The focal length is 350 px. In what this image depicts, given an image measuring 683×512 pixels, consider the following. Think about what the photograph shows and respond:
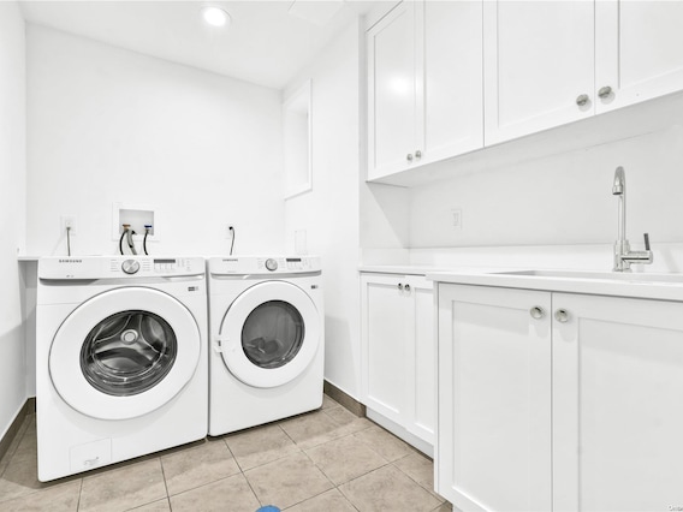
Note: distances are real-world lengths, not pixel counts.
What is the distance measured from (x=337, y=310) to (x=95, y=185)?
1.75 m

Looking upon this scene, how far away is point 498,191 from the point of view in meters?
1.78

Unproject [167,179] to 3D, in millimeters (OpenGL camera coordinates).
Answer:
(-1227, 538, -2431)

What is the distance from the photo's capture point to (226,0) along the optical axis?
6.12 ft

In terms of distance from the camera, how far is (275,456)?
163cm

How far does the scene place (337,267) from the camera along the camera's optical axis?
2.24m

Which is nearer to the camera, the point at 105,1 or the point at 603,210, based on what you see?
the point at 603,210

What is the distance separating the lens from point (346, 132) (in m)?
2.18

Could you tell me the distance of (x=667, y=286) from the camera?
0.77m

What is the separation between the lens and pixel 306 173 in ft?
9.27

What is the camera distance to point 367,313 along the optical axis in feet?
6.51

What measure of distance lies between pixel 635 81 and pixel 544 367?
34.4 inches

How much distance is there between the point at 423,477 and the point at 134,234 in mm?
2190

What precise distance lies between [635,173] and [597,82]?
16.9 inches

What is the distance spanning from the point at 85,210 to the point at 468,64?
231 centimetres

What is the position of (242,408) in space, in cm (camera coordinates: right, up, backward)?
(-51, -78, -179)

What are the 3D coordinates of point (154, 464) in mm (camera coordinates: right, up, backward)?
(-838, -933, -1540)

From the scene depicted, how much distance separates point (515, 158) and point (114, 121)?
7.90 ft

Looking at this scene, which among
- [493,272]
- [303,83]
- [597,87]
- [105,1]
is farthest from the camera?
[303,83]

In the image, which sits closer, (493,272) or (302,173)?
(493,272)

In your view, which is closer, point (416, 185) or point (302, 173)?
point (416, 185)

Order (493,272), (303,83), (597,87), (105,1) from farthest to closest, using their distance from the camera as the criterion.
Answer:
(303,83) > (105,1) > (493,272) > (597,87)

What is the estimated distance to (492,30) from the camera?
1407 mm
